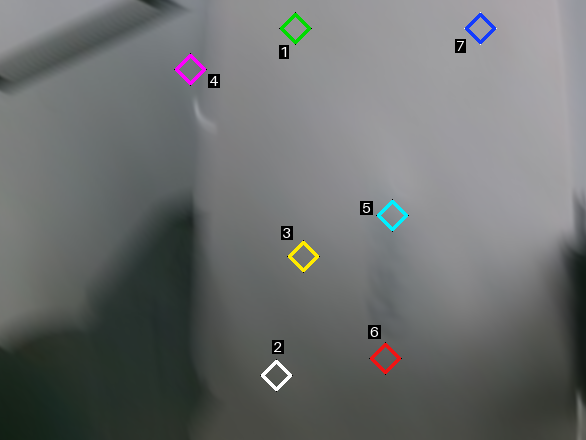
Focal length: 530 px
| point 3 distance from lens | 7.8 centimeters |
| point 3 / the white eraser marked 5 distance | 1.5 centimeters |
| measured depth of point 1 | 8.3 centimeters |
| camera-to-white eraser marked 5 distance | 7.7 centimeters |
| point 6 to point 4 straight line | 7.7 centimeters |
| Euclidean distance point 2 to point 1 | 5.4 centimeters |
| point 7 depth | 8.1 centimeters |
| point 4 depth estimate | 11.8 centimeters |
